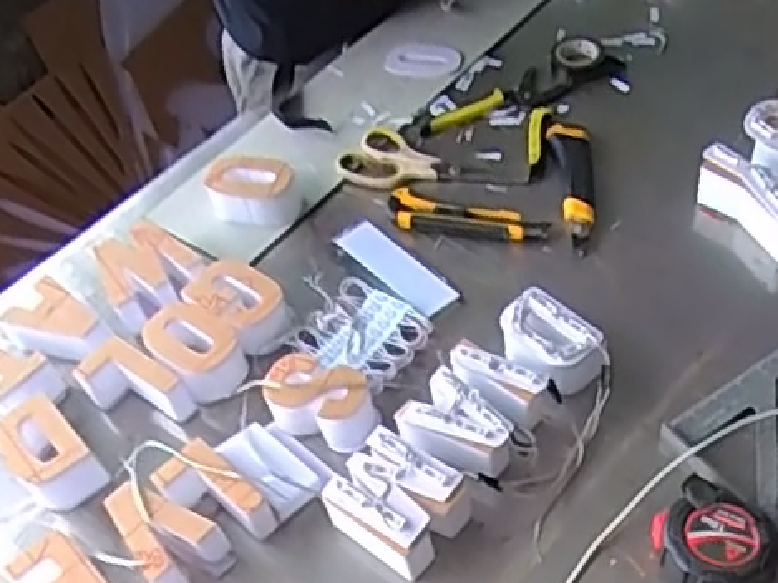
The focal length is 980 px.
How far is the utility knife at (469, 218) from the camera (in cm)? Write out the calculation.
Opposite edges: (388, 202), (549, 236)
True size parallel to the image plane ≈ 15.6 cm
Size in the image = √((549 - 388)² + (236 - 202)²) = 165 px
Depth = focal length × true size / size in the image = 980 × 15.6 / 165 = 92.7 cm
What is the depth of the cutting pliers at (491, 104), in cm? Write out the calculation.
Opposite edges: (398, 130), (535, 173)
True size parallel to the image plane ≈ 15.2 cm
Size in the image = √((535 - 398)² + (173 - 130)²) = 144 px
Depth = focal length × true size / size in the image = 980 × 15.2 / 144 = 103.4 cm
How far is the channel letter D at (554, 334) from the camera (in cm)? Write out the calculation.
Opposite edges: (503, 309), (600, 375)
True size parallel to the image plane ≈ 9.6 cm
Size in the image = √((600 - 503)² + (375 - 309)²) = 117 px
Depth = focal length × true size / size in the image = 980 × 9.6 / 117 = 80.4 cm
